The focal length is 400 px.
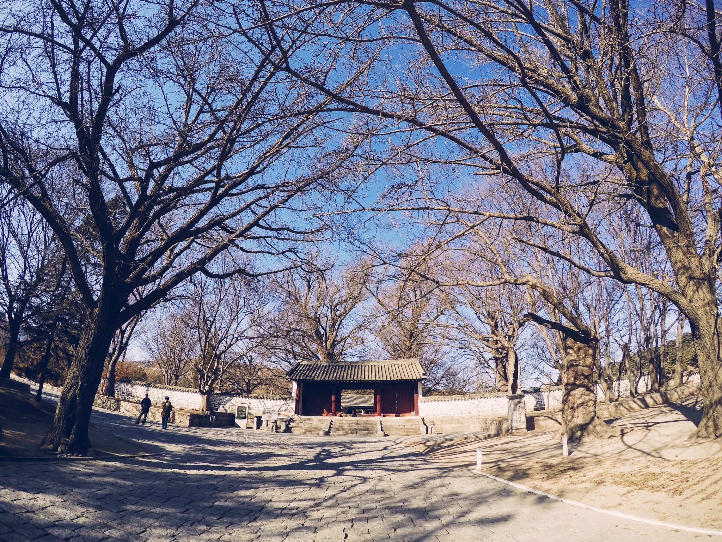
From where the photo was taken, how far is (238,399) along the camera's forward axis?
26.5m

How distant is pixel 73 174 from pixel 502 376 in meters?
23.7

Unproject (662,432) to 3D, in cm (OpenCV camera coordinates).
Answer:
(649, 347, 858)

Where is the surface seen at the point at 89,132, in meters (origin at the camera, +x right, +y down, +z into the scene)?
(-5.42, -2.77, 7.96)

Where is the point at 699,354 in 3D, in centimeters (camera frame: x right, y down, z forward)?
(609, 149, 717)

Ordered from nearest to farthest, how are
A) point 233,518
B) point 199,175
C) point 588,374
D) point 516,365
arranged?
1. point 233,518
2. point 199,175
3. point 588,374
4. point 516,365

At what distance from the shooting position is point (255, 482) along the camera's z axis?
7648 millimetres

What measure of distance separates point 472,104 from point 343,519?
22.0 feet

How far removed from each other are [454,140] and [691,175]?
5.63 meters

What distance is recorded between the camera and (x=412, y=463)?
10.6m

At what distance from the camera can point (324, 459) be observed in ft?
37.0

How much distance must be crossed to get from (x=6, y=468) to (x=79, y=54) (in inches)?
278

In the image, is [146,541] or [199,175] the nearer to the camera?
[146,541]

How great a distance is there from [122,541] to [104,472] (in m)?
2.92

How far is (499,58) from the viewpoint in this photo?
6016mm

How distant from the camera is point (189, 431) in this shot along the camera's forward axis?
17.7 metres

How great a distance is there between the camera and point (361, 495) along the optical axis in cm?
714

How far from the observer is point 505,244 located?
357 inches

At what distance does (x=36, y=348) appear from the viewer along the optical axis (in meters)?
19.2

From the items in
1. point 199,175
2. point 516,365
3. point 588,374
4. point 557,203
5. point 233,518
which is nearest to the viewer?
point 233,518

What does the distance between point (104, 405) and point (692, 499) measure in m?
26.4

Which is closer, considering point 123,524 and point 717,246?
point 123,524

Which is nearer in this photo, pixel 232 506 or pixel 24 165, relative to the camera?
pixel 232 506
